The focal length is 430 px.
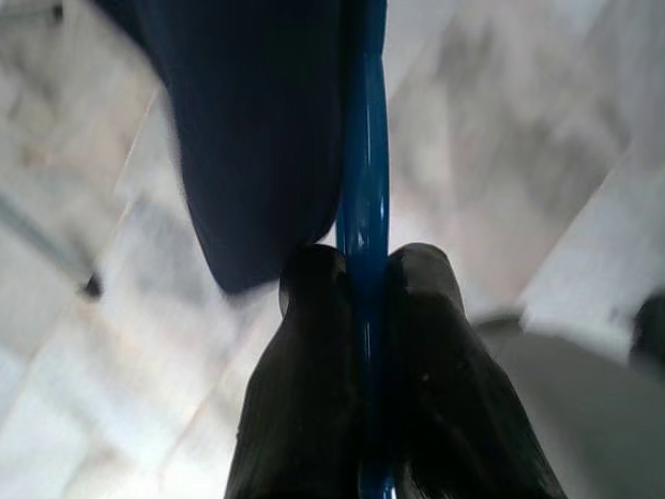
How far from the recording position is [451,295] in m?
0.077

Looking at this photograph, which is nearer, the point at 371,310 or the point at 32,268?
the point at 371,310

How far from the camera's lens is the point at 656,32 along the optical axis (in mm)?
560

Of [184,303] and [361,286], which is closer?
[361,286]

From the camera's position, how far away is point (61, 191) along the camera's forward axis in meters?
0.647

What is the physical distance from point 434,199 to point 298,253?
20.48 inches

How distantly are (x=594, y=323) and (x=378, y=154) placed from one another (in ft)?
1.949

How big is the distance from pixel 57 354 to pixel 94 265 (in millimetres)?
159

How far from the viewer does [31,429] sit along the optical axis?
2.186 feet

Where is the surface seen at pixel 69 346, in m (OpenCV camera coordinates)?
(-0.410, 0.151, 0.654)

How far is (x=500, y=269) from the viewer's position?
1.887ft

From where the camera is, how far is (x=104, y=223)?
63.9 centimetres

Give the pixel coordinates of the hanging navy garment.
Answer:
[255, 125]

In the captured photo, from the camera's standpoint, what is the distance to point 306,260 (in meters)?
0.086

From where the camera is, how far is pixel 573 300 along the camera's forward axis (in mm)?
565

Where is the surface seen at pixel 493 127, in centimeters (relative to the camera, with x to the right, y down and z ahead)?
(21.8, -16.5, 57.9)

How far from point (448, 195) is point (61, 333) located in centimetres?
62.0

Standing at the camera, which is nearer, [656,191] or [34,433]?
[656,191]
